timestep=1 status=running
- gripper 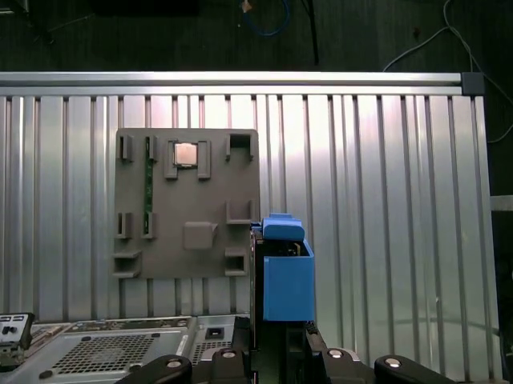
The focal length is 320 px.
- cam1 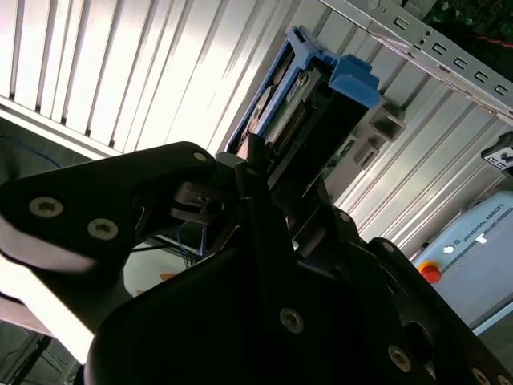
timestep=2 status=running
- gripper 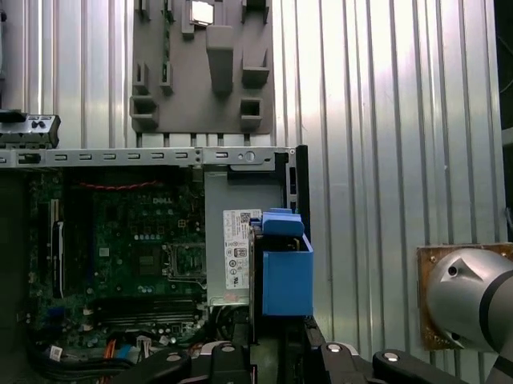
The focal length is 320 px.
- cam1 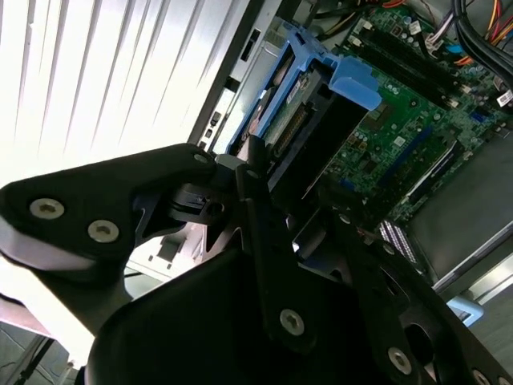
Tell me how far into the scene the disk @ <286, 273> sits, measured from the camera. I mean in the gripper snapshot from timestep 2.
125 mm
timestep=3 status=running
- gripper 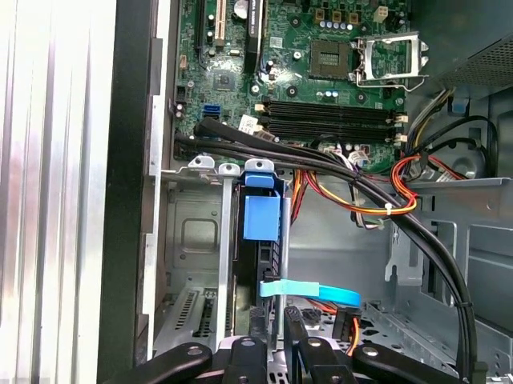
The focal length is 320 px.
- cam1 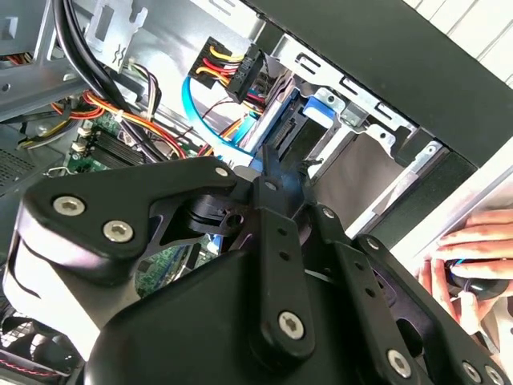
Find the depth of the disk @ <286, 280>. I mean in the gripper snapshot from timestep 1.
118 mm
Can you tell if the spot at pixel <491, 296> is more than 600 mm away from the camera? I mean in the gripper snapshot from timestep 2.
no
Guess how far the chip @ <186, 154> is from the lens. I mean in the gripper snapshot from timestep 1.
452 mm
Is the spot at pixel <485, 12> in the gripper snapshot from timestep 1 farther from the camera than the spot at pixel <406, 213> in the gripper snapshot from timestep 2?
yes
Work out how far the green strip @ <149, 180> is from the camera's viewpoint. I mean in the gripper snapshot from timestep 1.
446 mm
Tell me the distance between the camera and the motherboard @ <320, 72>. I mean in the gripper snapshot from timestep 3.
335 mm
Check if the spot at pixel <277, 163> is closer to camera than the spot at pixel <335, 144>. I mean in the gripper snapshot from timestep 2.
yes
